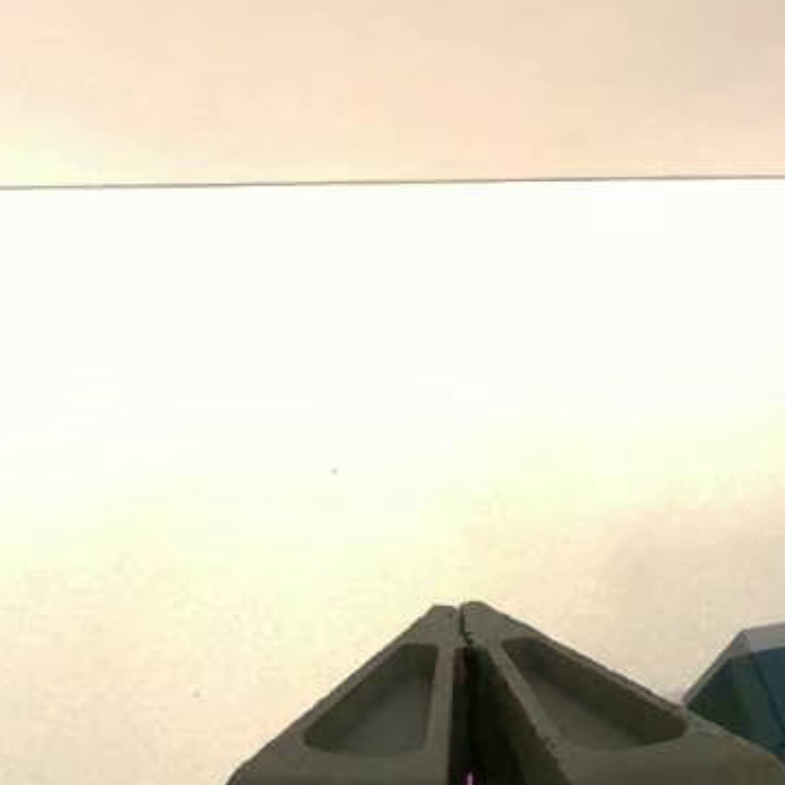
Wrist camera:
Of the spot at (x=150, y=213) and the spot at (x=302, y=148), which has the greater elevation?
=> the spot at (x=302, y=148)
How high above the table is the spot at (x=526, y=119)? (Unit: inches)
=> 2 inches
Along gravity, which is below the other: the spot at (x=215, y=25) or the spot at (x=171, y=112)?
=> the spot at (x=171, y=112)
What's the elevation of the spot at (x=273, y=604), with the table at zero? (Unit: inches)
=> 0 inches
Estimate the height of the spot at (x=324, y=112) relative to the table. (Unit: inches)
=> 2 inches
